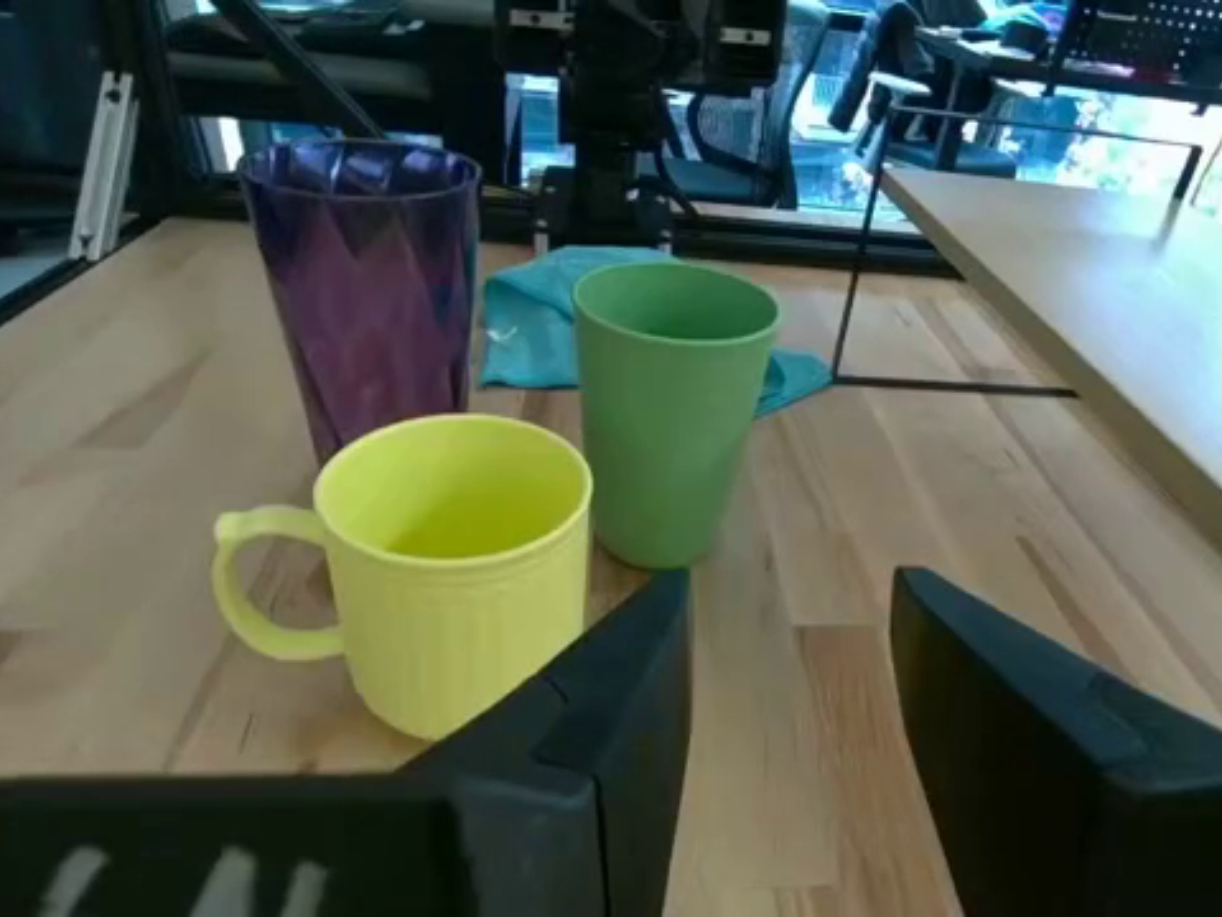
Q: If a laser dot intended for the green cup fell on the yellow-green mug, would the dot be off to the left or right of where it should be?
A: Left
Q: When the yellow-green mug and the green cup are slid together sideways, which edge of the yellow-green mug makes contact, left or right?
A: Right
